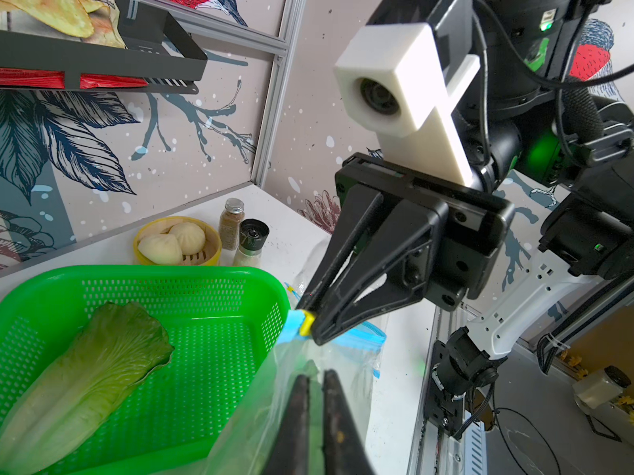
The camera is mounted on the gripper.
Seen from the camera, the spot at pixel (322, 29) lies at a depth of 72.9 cm.
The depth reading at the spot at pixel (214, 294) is 49.3 cm.
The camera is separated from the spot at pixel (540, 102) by 17.0 cm.
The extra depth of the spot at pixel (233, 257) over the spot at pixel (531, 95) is 47.9 cm.
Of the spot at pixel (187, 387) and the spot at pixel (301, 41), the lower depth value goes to the spot at pixel (187, 387).
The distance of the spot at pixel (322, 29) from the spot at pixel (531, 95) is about 73.9 cm.
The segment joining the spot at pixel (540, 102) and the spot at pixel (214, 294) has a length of 49.6 cm.
